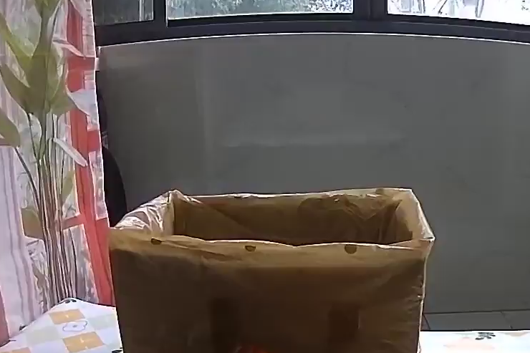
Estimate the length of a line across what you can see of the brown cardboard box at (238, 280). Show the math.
Physical span ≈ 29.3 cm
Endpoints: (111, 262), (421, 306)
Span in the image = √((421 - 111)² + (306 - 262)²) = 313 px
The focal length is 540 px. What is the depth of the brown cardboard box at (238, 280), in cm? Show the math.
Depth = focal length × physical span / span in the image = 540 × 29.3 / 313 = 50.5 cm
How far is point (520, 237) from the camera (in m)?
1.835
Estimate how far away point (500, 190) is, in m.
1.777
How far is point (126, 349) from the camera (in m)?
0.522
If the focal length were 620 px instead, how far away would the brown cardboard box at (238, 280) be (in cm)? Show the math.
Depth = focal length × physical span / span in the image = 620 × 29.3 / 313 = 58.0 cm
